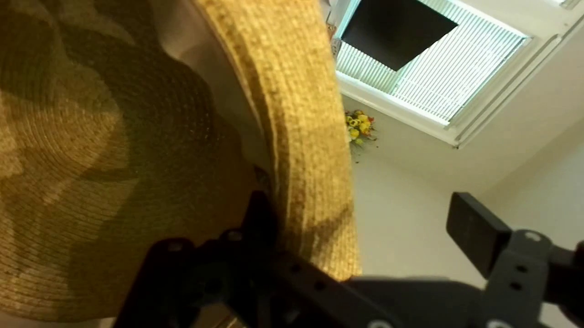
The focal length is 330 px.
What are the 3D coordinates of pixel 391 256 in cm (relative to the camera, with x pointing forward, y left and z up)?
(173.1, -50.0, -47.0)

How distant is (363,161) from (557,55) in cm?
103.9

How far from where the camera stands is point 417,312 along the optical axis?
0.083 m

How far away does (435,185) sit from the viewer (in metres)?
2.072

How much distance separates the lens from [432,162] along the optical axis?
1.967 metres

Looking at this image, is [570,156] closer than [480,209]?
No

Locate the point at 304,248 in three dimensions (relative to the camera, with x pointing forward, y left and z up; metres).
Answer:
(0.121, -0.004, -0.030)

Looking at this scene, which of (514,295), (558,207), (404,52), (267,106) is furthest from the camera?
(558,207)

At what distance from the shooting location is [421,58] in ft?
5.321

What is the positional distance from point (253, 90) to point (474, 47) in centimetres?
172.9

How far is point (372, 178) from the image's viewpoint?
1998 mm

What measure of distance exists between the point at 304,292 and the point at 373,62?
1.762 meters

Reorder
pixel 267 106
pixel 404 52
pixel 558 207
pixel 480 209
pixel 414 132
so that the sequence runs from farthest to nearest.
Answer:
pixel 414 132, pixel 558 207, pixel 404 52, pixel 480 209, pixel 267 106

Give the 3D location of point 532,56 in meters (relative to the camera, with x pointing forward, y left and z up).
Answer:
(1.469, -1.042, 0.481)

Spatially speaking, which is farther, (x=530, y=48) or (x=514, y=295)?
(x=530, y=48)

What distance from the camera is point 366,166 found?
203.6 cm

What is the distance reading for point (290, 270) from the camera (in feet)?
0.293

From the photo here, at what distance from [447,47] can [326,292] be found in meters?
1.734

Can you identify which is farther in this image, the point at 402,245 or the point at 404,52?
the point at 402,245

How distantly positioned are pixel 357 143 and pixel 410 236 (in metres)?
0.612

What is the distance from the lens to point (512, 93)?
1555mm

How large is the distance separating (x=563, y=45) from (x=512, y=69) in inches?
7.61

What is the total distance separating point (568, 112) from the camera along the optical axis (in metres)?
1.562
